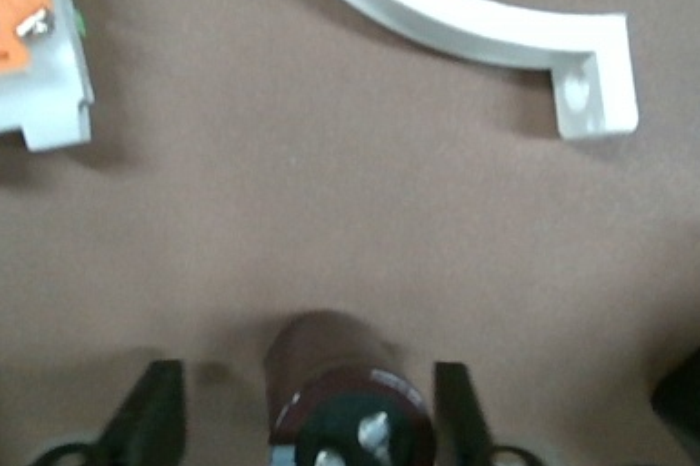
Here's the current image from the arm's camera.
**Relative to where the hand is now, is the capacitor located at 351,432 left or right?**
right

